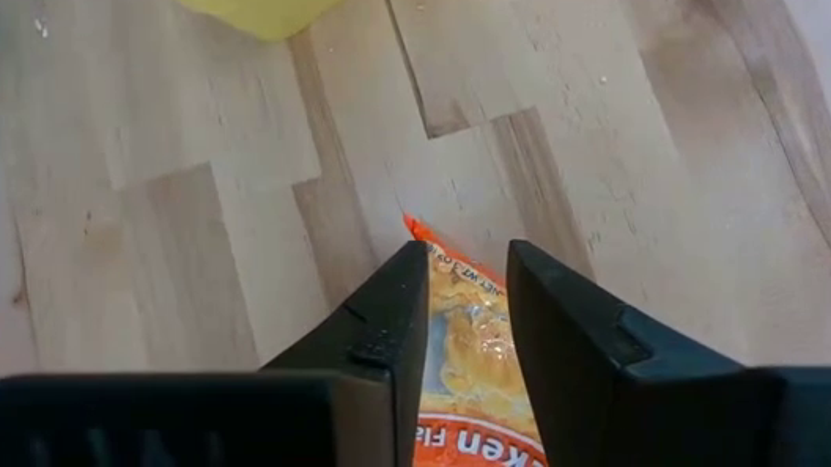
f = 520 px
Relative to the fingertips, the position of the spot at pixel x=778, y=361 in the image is lower.
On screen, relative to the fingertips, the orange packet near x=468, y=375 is lower.
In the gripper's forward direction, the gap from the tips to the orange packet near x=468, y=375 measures 2.7 centimetres.
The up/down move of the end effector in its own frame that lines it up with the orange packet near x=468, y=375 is 5.1 centimetres down.
